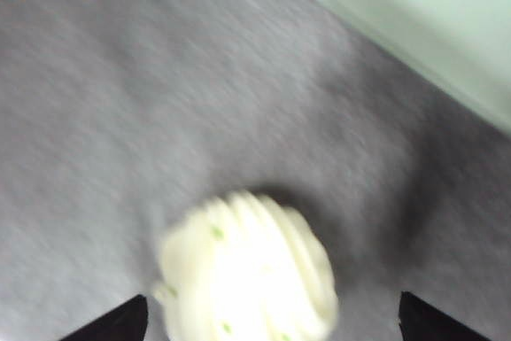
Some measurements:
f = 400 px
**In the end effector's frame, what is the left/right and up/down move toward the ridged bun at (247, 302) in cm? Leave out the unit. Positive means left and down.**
[0.8, -0.8]

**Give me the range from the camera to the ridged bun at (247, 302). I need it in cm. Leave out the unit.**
11.1

